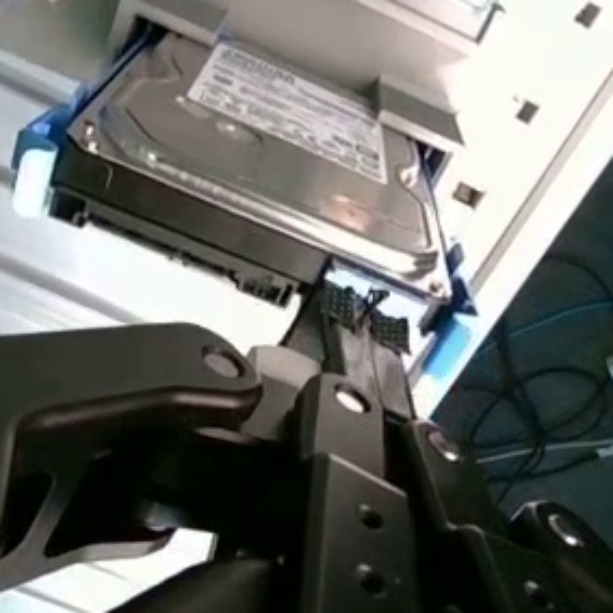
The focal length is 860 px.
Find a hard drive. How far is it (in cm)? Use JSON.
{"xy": [209, 152], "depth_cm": 21.2}
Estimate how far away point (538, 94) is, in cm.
33.1
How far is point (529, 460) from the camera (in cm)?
145.3
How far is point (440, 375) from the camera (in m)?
0.211
